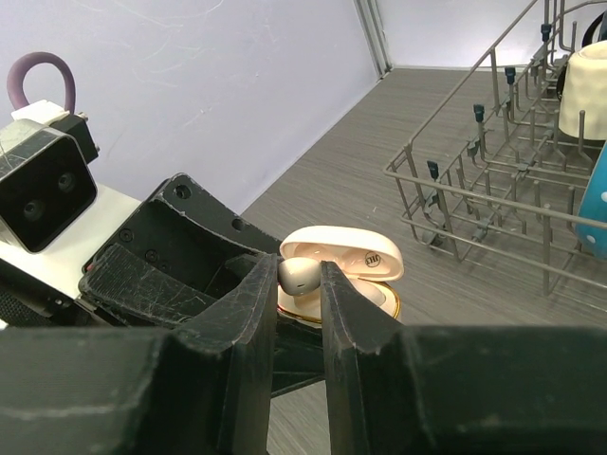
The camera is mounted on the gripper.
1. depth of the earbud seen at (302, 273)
Around 14.5 cm.
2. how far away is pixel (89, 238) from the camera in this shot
Around 16.7 cm.
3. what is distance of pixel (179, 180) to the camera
Around 18.7 cm.
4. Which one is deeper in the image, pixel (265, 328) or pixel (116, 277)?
Pixel (116, 277).
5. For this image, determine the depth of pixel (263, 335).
Around 9.3 cm.
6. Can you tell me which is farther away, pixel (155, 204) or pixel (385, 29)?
Pixel (385, 29).
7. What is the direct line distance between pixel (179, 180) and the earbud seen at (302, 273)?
Around 8.5 cm.
